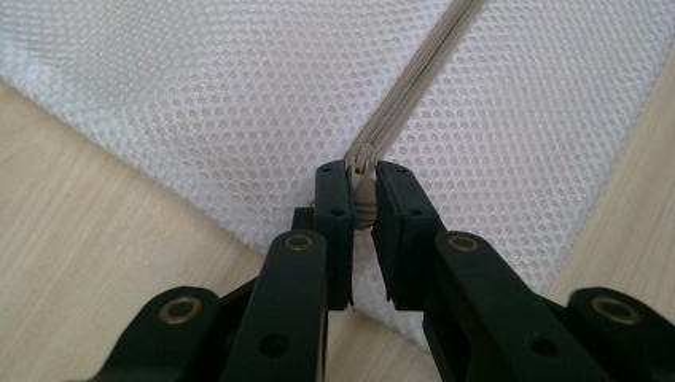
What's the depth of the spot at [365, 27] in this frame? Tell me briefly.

The estimated depth of the spot at [365, 27] from the camera is 140 millimetres.

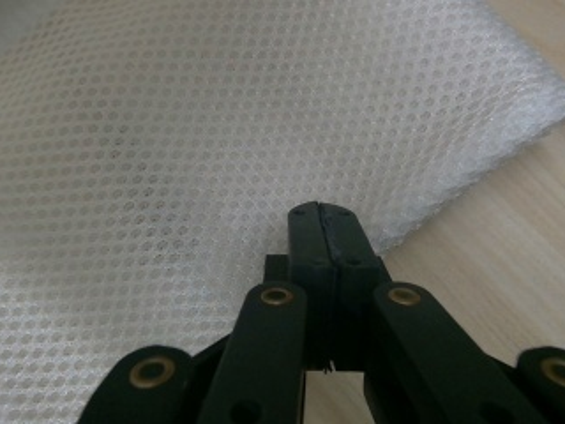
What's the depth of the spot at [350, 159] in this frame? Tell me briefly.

The estimated depth of the spot at [350, 159] from the camera is 99 millimetres.

